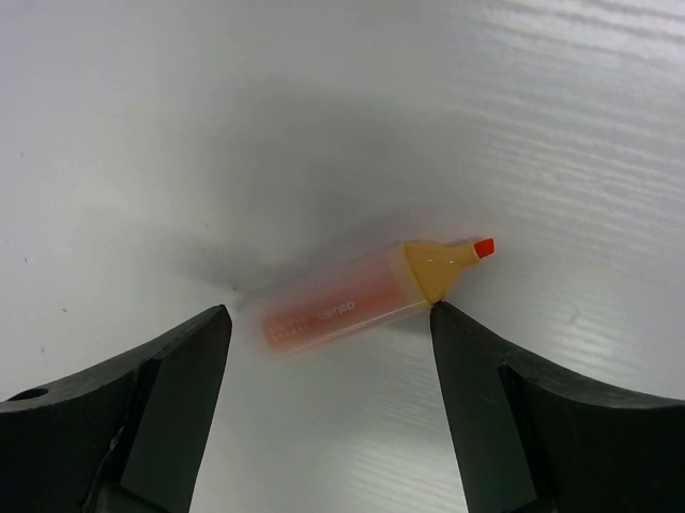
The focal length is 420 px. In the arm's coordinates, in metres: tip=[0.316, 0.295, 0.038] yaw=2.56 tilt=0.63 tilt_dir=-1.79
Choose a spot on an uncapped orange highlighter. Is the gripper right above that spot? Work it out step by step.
Uncapped orange highlighter: pixel (349, 300)
Going straight down, the gripper lands at: (334, 307)
Error right in the image ≈ 0.005 m
Error up in the image ≈ 0.003 m
Image right, in the arm's axes = (cos(yaw), sin(yaw)) = (cos(2.56), sin(2.56)) = (-0.836, 0.549)
Image up, in the arm's axes = (-sin(yaw), cos(yaw)) = (-0.549, -0.836)
Move = error right * image right + error up * image up = 0.005 * (-0.836, 0.549) + 0.003 * (-0.549, -0.836) = (-0.006, 0.000) m
Goal = tip + move = (0.316, 0.295) + (-0.006, 0.000) = (0.310, 0.295) m
Length of the move = sqrt((-0.006)^2 + 0.000^2) = 0.006 m
Lined up (within 0.02 m)? 0.006 < 0.02, so yes
